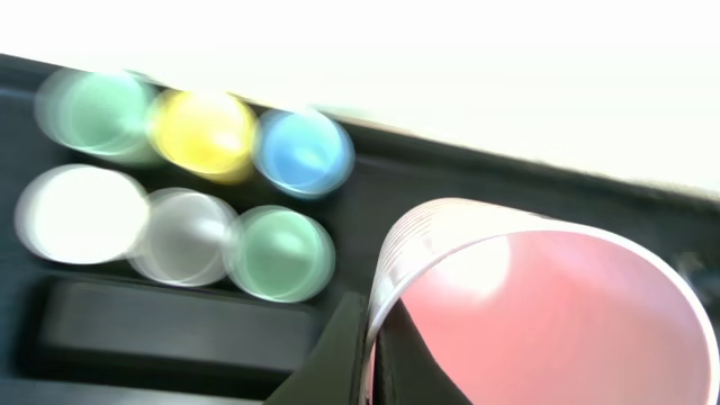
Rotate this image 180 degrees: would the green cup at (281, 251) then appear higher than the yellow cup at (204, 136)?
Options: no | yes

yes

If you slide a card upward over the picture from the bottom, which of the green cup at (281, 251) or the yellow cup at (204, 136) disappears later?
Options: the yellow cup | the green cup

the yellow cup

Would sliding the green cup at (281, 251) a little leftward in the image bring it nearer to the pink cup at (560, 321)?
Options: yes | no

no

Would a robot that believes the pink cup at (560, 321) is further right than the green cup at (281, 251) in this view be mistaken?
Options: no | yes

no

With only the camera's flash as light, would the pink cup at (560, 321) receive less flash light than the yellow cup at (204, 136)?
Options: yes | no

no

